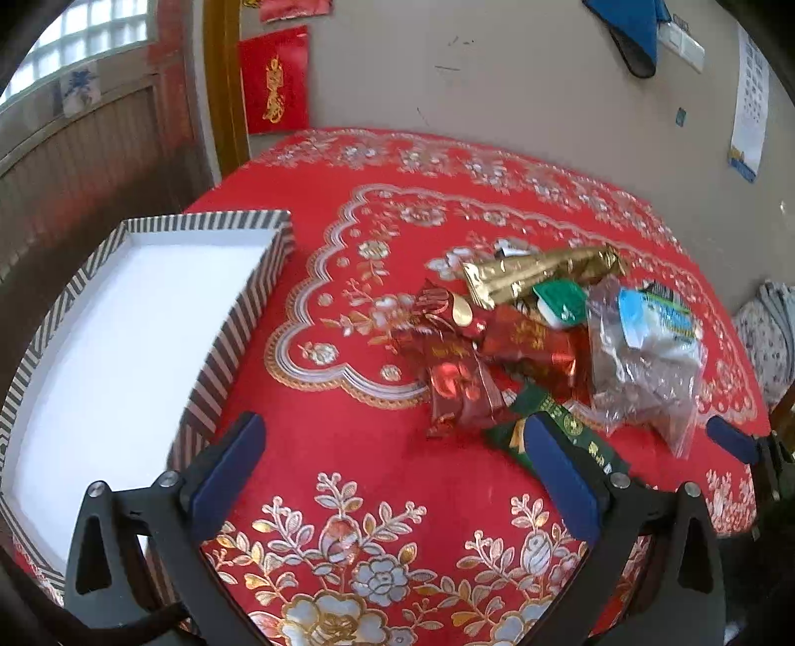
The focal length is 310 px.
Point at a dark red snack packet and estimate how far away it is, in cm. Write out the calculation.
Position in the image: (440, 308)
Endpoints: (415, 298), (485, 331)
Size in pixels = √((485 - 415)² + (331 - 298)²) = 77 px
Actual size ≈ 5.3 cm
Depth = focal length · actual size / size in pixels = 310 · 5.3 / 77 = 21.3 cm
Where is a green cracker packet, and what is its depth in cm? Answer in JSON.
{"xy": [534, 400], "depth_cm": 17.0}
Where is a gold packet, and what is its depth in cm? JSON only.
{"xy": [506, 279], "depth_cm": 22.5}
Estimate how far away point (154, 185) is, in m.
0.403
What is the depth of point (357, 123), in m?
0.544
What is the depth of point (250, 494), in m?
0.129
